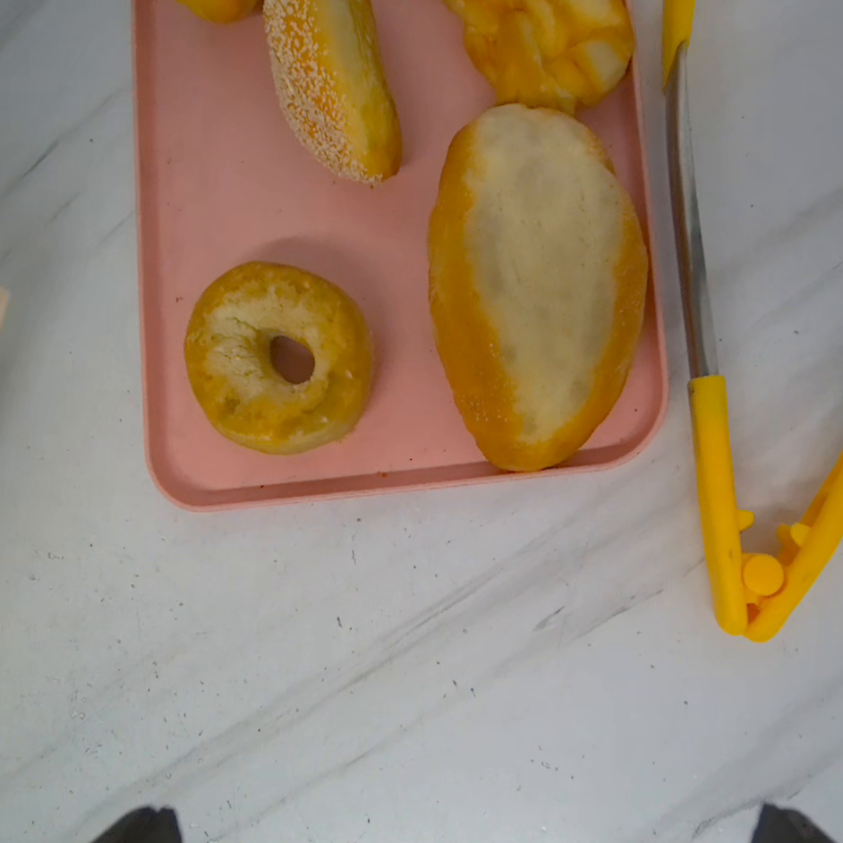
As a shutter curtain closes across the frame starting from the right, which is hidden last, the seeded roll at pixel (329,73) or the big oval bun at pixel (534,288)? -> the seeded roll
To approach the seeded roll at pixel (329,73) from the side facing the big oval bun at pixel (534,288), do I come in from the right or left, in the camera view? -> right
If the screen darkens row by row starting at the bottom, which of the big oval bun at pixel (534,288) or the braided loaf at pixel (534,32) goes dark first? -> the big oval bun
